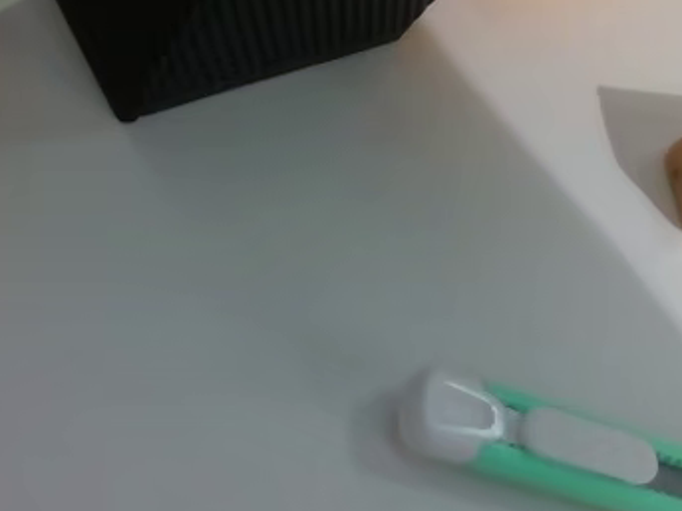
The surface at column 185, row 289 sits 222 millimeters from the camera.
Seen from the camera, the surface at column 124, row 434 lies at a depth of 206 millimeters.
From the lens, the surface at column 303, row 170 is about 243 millimeters away.
